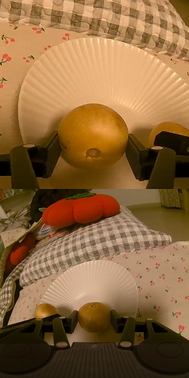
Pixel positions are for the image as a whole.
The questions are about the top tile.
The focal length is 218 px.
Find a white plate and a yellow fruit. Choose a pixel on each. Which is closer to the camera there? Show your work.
White plate: pixel (99, 69), depth ≈ 25.3 cm
Yellow fruit: pixel (93, 135), depth ≈ 13.1 cm
Depths: 13.1 < 25.3
Closer to the camera: yellow fruit
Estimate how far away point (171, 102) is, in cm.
25.9
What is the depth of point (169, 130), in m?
0.184
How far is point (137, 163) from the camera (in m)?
0.110
